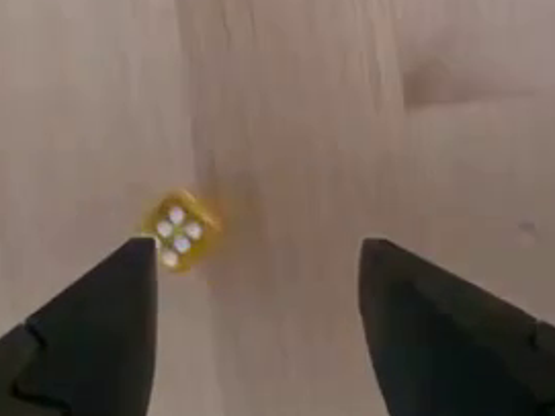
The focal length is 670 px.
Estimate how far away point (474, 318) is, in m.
0.076
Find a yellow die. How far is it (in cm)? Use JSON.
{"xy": [181, 232], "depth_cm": 14.9}
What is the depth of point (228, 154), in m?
0.149
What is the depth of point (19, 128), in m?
0.155
